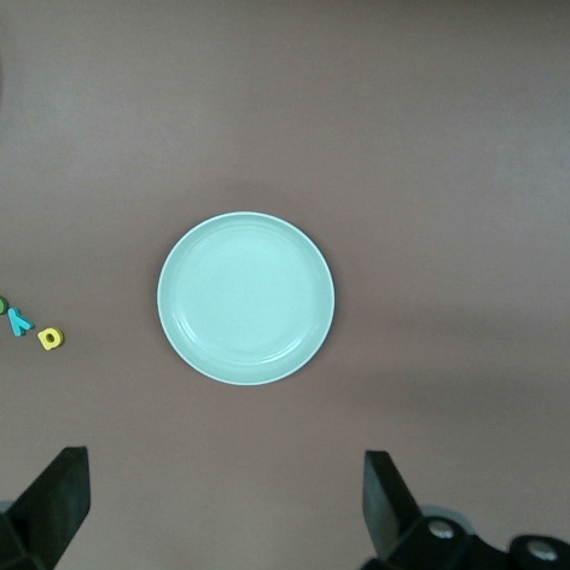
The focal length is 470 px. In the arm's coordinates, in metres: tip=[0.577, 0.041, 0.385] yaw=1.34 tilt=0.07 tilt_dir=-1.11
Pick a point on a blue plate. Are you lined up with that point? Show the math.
Blue plate: at (246, 285)
Going straight down, the gripper lands at: (267, 288)
Offset right in the image ≈ -0.024 m
Offset up in the image ≈ 0.004 m
Image right, in the arm's axes = (cos(yaw), sin(yaw)) = (cos(1.34), sin(1.34)) = (0.229, 0.973)
Image up, in the arm's axes = (-sin(yaw), cos(yaw)) = (-0.973, 0.229)
Move = offset right × image right + offset up × image up = -0.024 × (0.229, 0.973) + 0.004 × (-0.973, 0.229) = (-0.009, -0.022) m
Target = tip + move = (0.577, 0.041) + (-0.009, -0.022) = (0.568, 0.019) m
Length of the move = √((-0.009)² + (-0.022)²) = 0.024 m
Lined up (within 0.02 m)? 0.024 ≥ 0.02, so no
